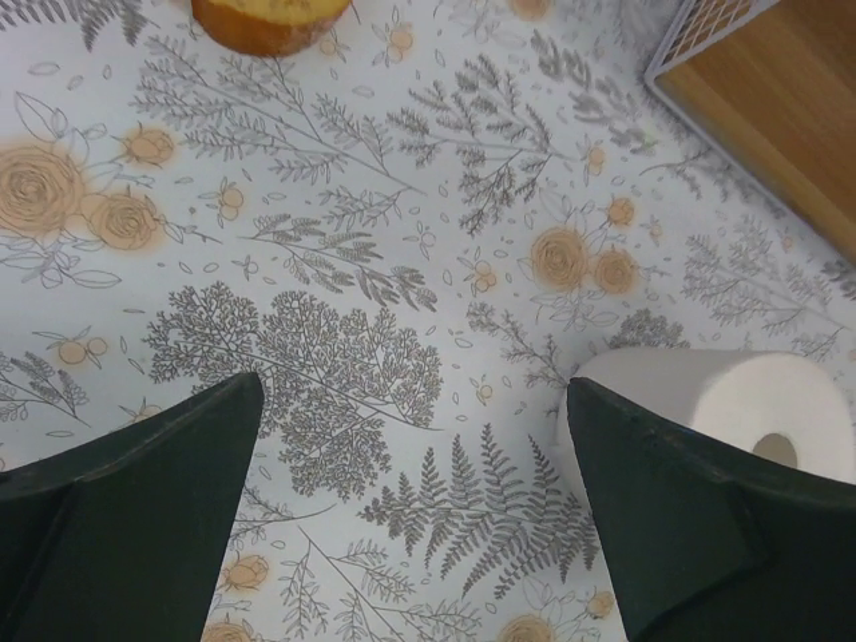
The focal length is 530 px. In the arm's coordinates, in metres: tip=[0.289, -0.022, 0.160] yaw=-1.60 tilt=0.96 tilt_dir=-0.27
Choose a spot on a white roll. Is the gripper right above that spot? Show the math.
White roll: pixel (771, 404)
Going straight down, the gripper lands at: (330, 370)
Error right in the picture ≈ 0.185 m
Error up in the picture ≈ -0.014 m
Picture right, in the arm's axes = (cos(yaw), sin(yaw)) = (cos(-1.60), sin(-1.60)) = (-0.029, -1.000)
Picture up, in the arm's axes = (-sin(yaw), cos(yaw)) = (1.000, -0.029)
Move = error right × picture right + error up × picture up = 0.185 × (-0.029, -1.000) + (-0.014) × (1.000, -0.029) = (-0.019, -0.185) m
New position = tip + move = (0.289, -0.022) + (-0.019, -0.185) = (0.270, -0.207) m
Length of the move = √((-0.019)² + (-0.185)²) = 0.186 m
Lined up (within 0.02 m)? 0.186 ≥ 0.02, so no
